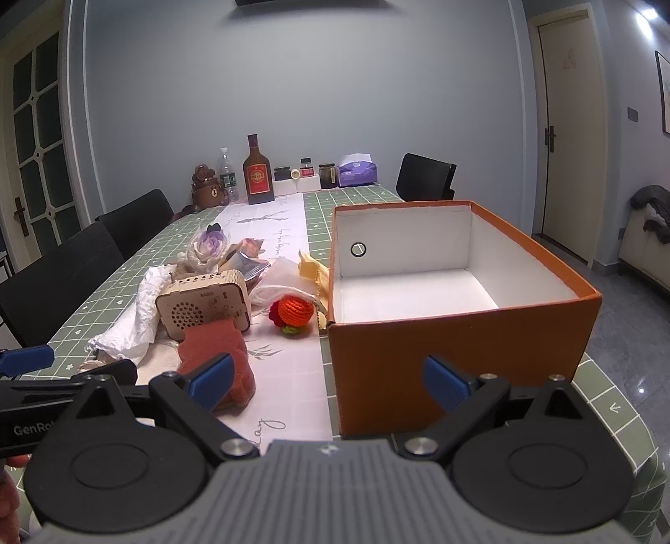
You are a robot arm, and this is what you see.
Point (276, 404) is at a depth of two hundred seventy-nine millimetres.
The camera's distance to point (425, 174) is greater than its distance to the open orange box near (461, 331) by seven hundred twelve millimetres.
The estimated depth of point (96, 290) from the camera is five hundred sixty-five millimetres.
